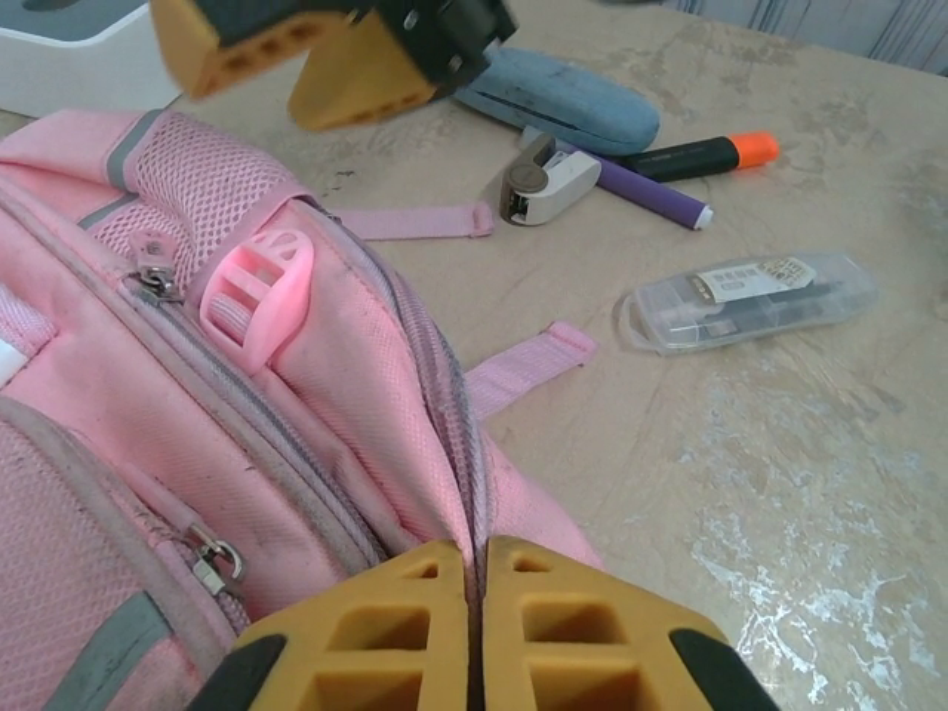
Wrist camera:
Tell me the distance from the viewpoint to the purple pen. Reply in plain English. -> It's roughly 14 inches from the lens.
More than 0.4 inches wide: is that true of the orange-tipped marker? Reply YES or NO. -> YES
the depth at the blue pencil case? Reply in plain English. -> Approximately 15 inches.
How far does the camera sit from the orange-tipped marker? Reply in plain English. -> The orange-tipped marker sits about 15 inches away.
